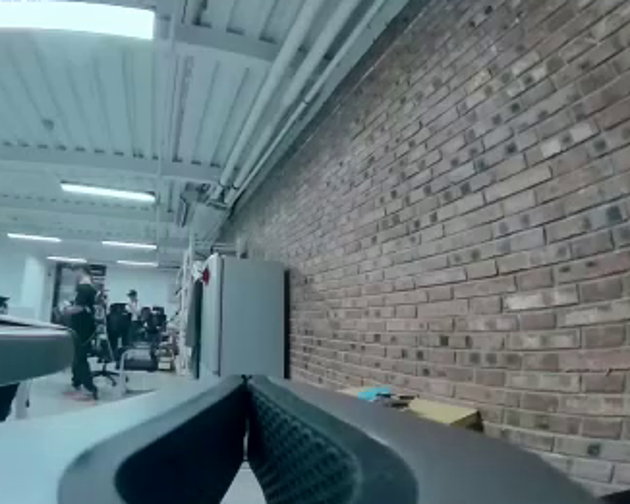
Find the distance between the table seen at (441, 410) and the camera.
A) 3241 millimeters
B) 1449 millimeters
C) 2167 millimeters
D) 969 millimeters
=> D
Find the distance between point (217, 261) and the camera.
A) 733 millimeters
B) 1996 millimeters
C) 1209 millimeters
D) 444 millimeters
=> B
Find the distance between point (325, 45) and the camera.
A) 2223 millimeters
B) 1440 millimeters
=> B
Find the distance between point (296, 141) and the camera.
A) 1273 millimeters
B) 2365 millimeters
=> B
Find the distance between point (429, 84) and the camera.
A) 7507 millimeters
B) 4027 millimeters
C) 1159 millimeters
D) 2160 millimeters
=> C
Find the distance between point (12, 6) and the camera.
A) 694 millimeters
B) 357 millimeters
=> A
